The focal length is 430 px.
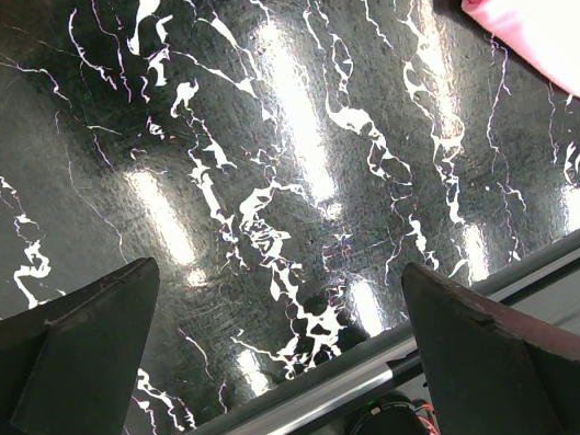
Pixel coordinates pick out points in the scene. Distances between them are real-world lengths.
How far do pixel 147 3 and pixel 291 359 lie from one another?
257 mm

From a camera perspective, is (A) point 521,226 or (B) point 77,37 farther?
(A) point 521,226

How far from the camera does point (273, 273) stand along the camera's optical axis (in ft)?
0.968

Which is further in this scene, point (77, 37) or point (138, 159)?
point (138, 159)

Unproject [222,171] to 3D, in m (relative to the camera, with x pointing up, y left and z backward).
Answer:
(0.028, 0.041, -0.258)

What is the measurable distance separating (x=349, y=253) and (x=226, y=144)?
120mm

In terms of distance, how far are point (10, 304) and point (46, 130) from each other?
0.107 meters

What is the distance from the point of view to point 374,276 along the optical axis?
0.322 metres

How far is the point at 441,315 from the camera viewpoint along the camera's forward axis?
0.117 metres

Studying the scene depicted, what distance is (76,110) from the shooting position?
0.729ft

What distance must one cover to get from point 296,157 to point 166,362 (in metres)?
0.168

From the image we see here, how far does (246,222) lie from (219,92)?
0.271ft

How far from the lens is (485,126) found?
0.992 ft

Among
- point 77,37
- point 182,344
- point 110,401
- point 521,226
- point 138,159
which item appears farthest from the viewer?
point 521,226

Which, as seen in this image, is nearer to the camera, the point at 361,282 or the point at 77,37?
the point at 77,37

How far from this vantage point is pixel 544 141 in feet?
1.061

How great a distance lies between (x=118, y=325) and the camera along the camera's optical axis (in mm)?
114

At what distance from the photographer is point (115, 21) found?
213 mm

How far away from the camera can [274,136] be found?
0.260 metres

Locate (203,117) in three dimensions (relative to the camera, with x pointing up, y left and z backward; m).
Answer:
(0.057, 0.049, -0.243)

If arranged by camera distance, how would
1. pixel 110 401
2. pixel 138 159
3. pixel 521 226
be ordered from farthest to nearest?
pixel 521 226
pixel 138 159
pixel 110 401

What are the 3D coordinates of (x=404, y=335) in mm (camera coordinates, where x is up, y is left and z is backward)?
(-105, -101, -379)

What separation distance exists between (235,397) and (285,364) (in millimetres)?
46
